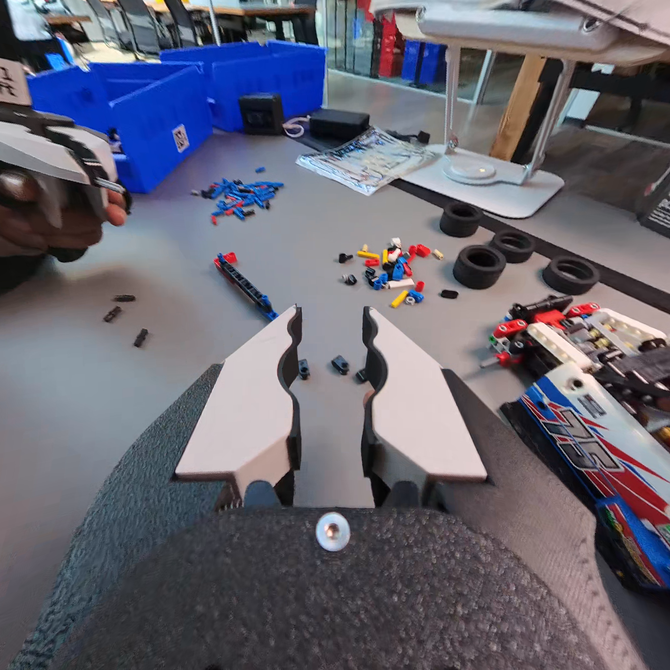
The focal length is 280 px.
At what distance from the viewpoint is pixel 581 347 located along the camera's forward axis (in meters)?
0.185

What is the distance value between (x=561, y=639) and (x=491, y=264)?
0.946ft

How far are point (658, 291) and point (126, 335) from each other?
19.10 inches

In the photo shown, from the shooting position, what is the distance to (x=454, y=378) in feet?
0.292

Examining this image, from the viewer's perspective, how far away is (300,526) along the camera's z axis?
50 millimetres

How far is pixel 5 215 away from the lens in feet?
0.754

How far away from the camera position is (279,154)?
494mm

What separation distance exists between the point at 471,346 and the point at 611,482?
0.112 m

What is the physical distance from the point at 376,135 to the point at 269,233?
359mm

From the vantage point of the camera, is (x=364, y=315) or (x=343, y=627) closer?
(x=343, y=627)

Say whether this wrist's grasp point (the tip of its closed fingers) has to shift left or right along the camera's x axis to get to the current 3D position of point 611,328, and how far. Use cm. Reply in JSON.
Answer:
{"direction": "right", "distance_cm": 19.1}

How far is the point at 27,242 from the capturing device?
0.812ft

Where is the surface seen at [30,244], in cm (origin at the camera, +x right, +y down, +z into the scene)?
(-27.2, -8.1, 25.1)

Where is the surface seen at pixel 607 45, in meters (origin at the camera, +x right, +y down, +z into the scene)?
(0.231, -0.245, 0.238)

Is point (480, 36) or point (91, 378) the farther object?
point (480, 36)

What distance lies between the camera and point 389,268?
0.941 ft

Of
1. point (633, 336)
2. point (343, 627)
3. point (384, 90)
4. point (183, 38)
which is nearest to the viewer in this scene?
point (343, 627)

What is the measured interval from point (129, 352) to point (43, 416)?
0.064 m

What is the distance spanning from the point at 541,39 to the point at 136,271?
17.74 inches

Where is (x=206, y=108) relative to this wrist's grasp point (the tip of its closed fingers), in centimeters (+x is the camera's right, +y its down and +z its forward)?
(-23.9, -40.8, 37.1)

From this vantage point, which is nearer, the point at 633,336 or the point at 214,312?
the point at 633,336

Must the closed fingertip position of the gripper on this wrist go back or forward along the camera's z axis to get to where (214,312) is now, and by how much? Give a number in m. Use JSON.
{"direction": "forward", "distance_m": 0.101}

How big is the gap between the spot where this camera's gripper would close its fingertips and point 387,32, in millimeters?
5803

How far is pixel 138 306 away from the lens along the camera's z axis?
259mm

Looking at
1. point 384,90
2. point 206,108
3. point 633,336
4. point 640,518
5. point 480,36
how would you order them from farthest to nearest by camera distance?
point 384,90 > point 206,108 > point 480,36 > point 633,336 > point 640,518

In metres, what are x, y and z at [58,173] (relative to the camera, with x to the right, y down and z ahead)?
(-0.169, -0.098, 0.172)

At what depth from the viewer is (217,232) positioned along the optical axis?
337mm
